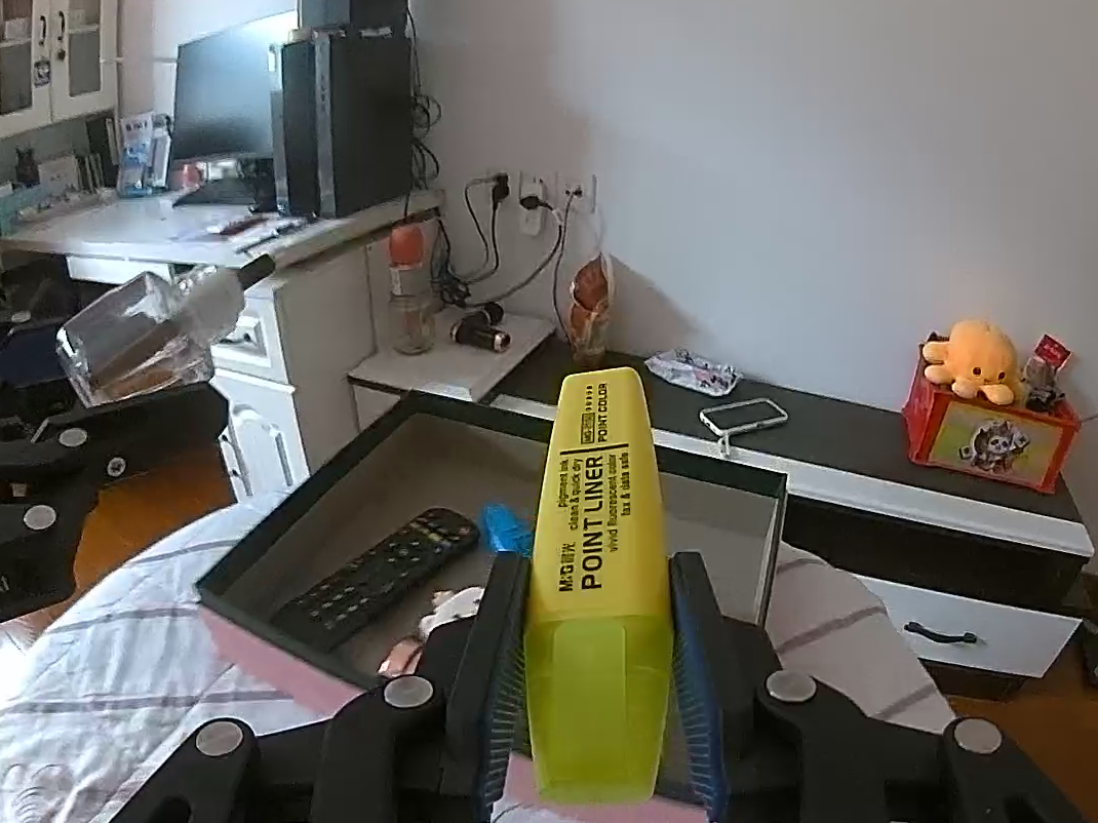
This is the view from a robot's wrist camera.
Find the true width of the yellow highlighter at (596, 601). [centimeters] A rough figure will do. I'd estimate 2 centimeters.
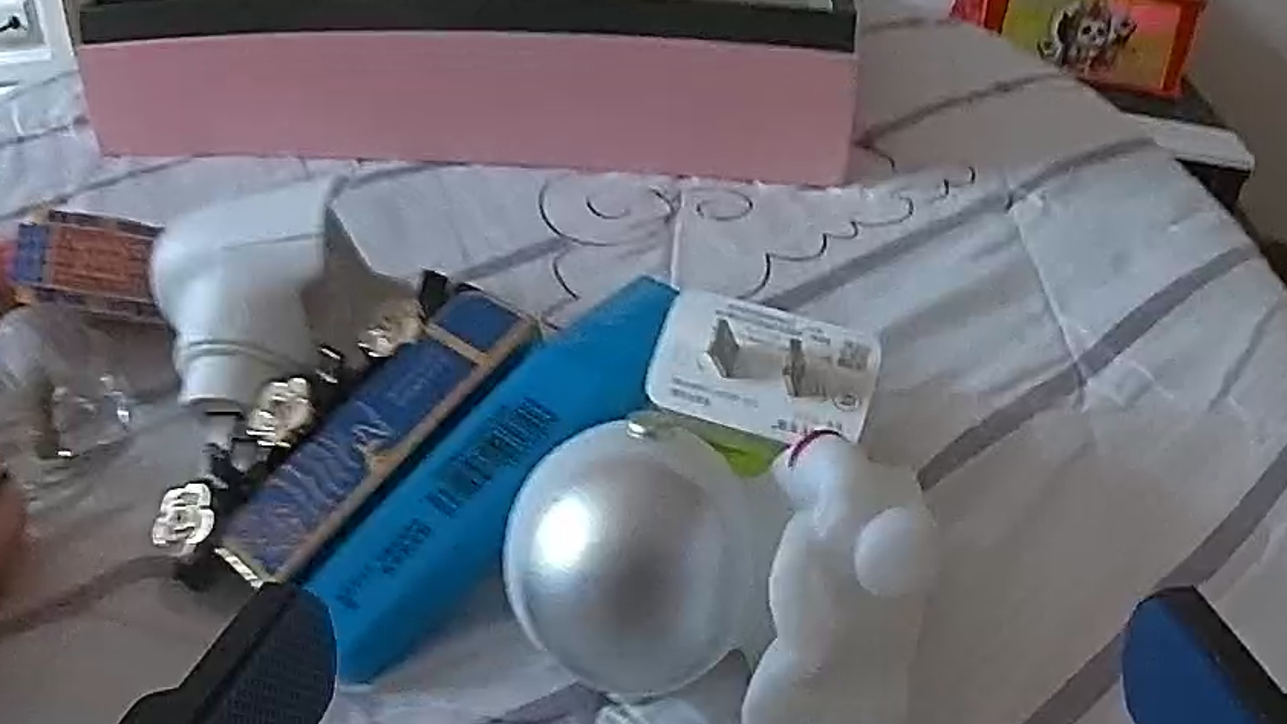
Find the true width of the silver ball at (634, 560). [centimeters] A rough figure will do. I'd estimate 4 centimeters.
